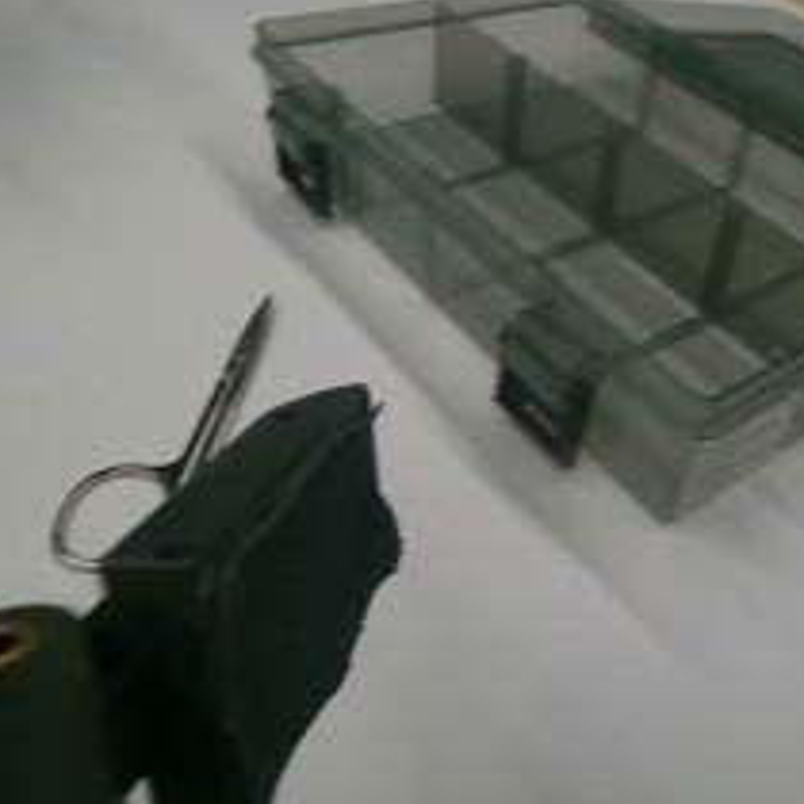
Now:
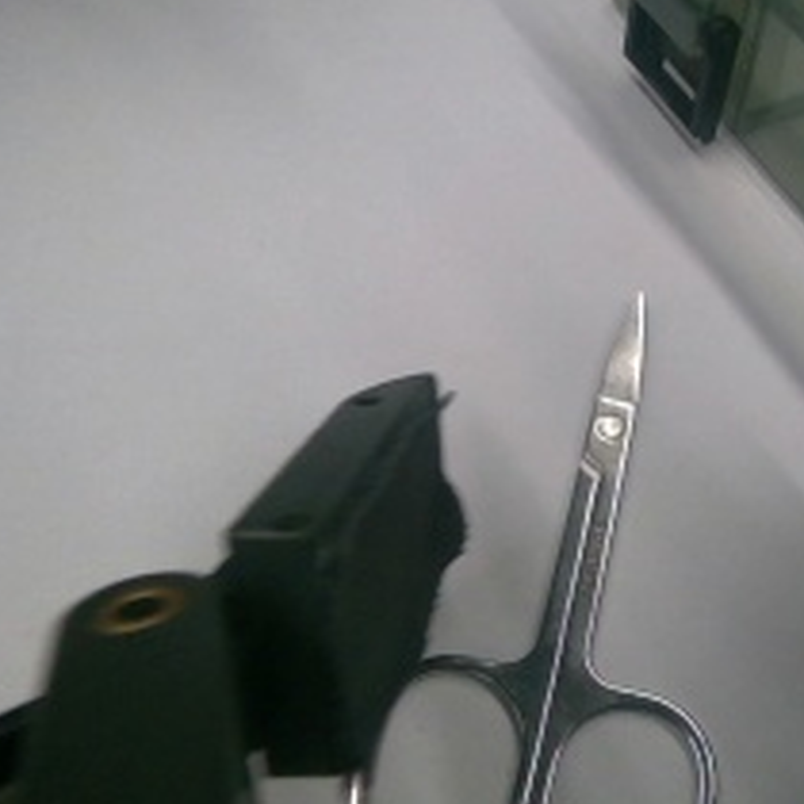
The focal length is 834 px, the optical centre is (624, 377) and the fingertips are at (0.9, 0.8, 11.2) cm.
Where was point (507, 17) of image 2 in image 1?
[203, 158]
